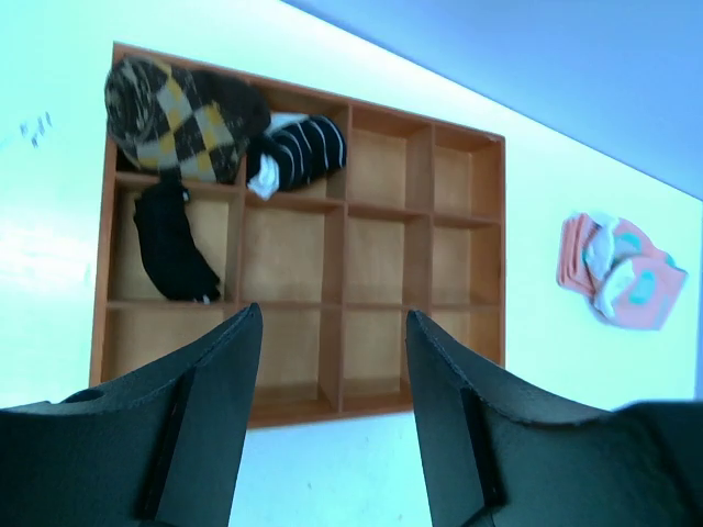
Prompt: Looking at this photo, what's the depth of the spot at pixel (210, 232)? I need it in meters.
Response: The camera sees the spot at pixel (210, 232) at a depth of 0.345 m.

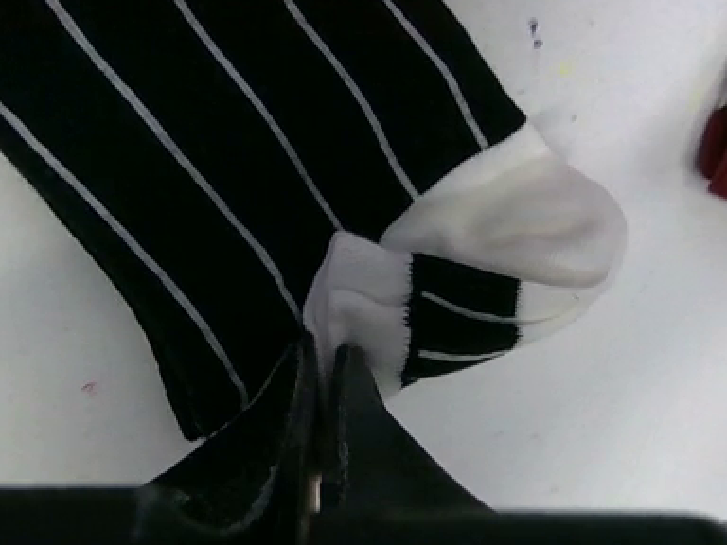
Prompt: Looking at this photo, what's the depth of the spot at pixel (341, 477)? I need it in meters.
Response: The camera sees the spot at pixel (341, 477) at a depth of 0.082 m.

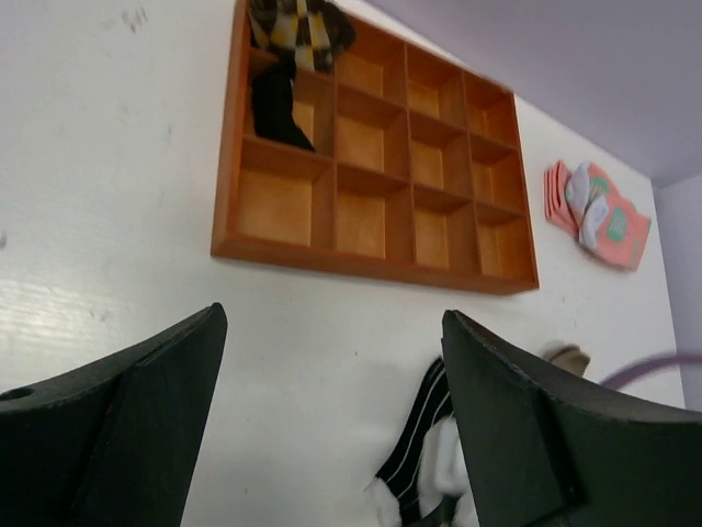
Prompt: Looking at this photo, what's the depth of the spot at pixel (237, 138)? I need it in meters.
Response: The camera sees the spot at pixel (237, 138) at a depth of 0.333 m.

